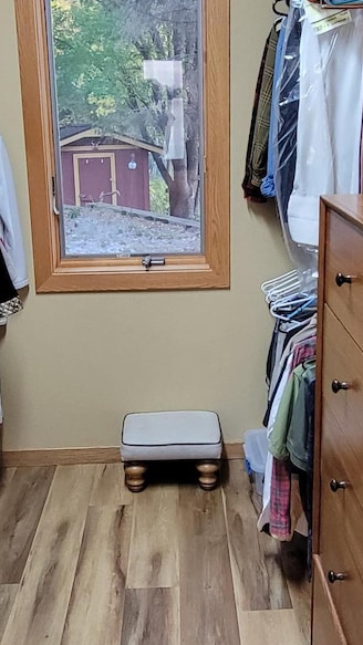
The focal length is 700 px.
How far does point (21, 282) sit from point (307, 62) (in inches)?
53.3

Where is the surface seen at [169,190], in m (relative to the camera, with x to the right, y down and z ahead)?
(-0.05, -0.54, 2.86)

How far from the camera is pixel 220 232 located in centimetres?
279

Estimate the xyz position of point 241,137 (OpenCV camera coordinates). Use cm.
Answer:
(23, -72, 270)

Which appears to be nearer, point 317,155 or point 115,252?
point 317,155

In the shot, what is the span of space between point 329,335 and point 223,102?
1.42m

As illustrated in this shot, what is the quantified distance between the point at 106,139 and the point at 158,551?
156 cm

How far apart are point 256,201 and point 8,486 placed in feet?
4.96

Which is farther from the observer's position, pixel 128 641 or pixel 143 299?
pixel 143 299

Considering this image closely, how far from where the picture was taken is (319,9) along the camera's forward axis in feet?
6.64

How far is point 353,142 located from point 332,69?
224 mm

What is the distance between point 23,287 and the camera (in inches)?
110

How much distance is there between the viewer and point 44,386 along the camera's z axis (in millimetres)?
2940

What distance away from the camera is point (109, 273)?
9.28ft

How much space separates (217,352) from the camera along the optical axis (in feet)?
9.58

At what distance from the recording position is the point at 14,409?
9.73 feet

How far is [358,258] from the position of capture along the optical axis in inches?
49.0

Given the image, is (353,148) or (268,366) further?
(268,366)

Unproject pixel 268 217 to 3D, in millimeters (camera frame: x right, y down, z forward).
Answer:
(345, -419, 2777)

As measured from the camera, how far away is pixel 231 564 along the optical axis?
2335 mm

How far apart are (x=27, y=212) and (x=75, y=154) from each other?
1.01 feet
